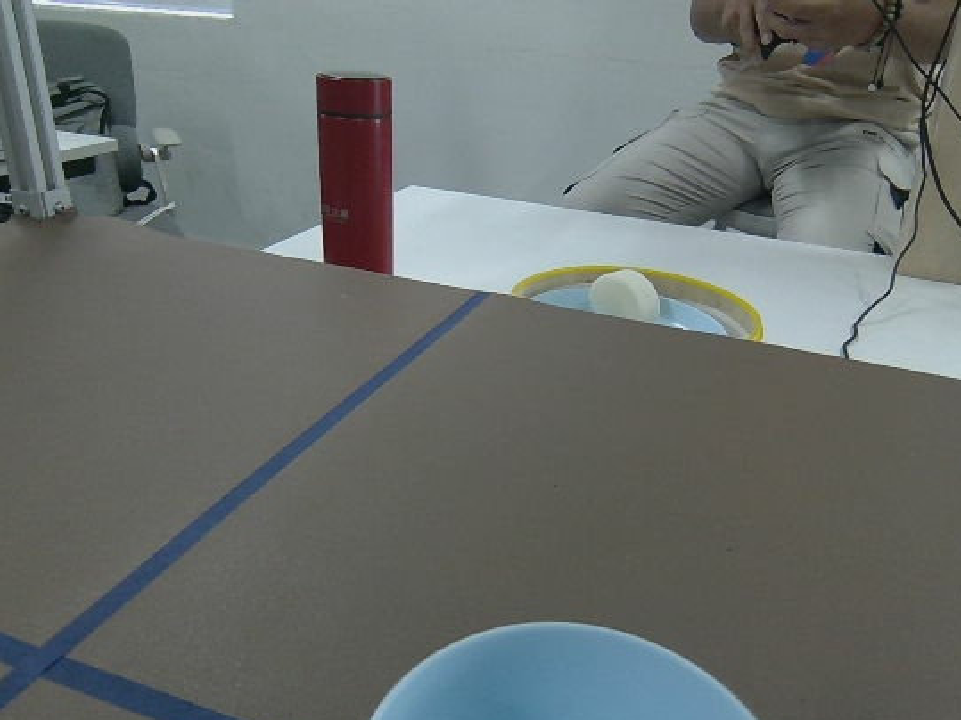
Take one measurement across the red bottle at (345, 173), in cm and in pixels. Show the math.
Physical size: about 6.2 cm
Opposite edges: (320, 173), (391, 173)
Size in the image = 391 - 320 = 71 px
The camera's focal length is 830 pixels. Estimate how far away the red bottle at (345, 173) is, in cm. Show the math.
Distance = focal length * physical size / size in the image = 830 * 6.2 / 71 = 72.5 cm
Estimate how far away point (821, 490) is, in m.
0.39
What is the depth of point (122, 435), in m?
0.40
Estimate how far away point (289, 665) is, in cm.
27.9
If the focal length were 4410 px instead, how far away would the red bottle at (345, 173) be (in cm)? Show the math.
Distance = focal length * physical size / size in the image = 4410 * 6.2 / 71 = 385.1 cm
